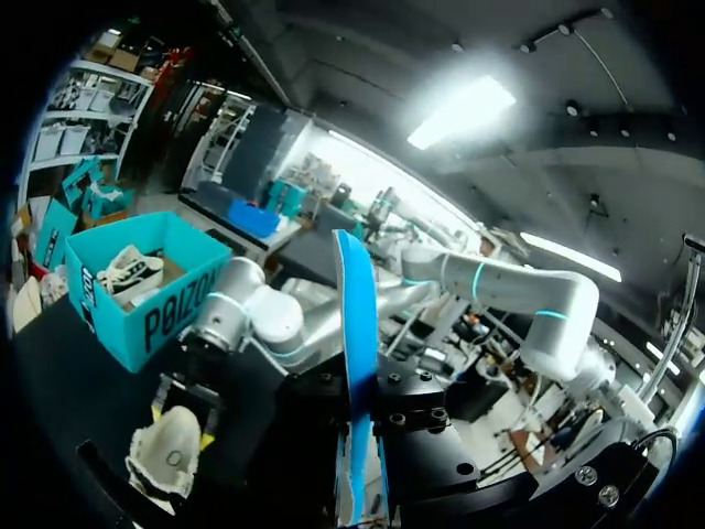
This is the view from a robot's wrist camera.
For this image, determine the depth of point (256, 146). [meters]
About 1.471 meters.

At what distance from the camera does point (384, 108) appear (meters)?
It's 3.678 meters away.

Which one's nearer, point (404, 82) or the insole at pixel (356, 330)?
Closer: the insole at pixel (356, 330)

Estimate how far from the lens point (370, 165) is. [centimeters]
It's 482.3 centimeters away.

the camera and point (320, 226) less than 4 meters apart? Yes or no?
Yes

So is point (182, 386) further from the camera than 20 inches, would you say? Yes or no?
No

